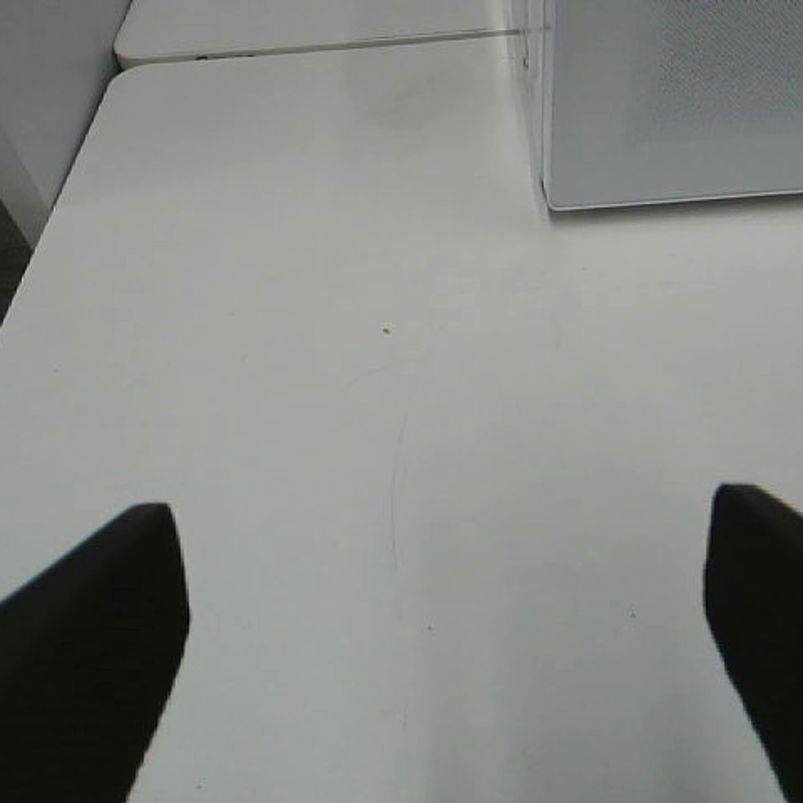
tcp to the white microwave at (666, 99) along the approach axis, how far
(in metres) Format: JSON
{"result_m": 0.385}
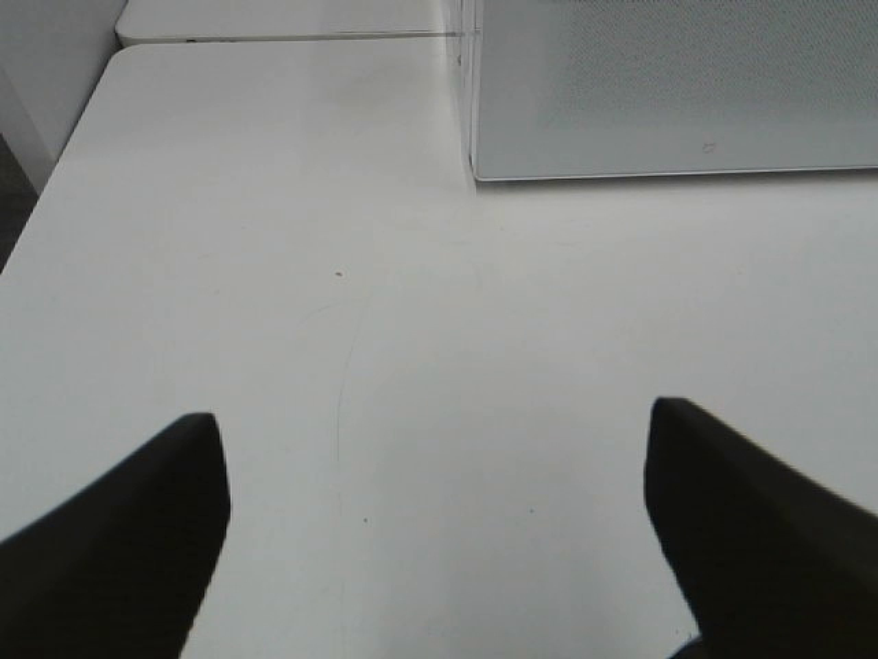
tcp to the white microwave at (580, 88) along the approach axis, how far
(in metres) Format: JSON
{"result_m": 0.385}
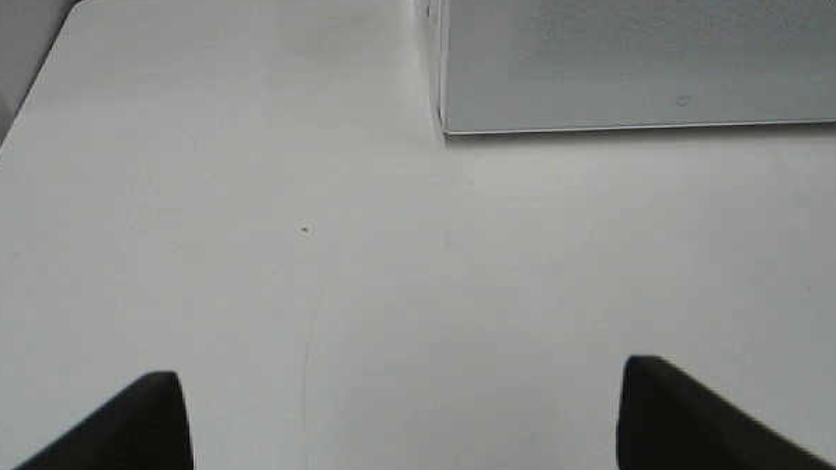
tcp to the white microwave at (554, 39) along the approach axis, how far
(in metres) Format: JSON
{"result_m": 0.385}
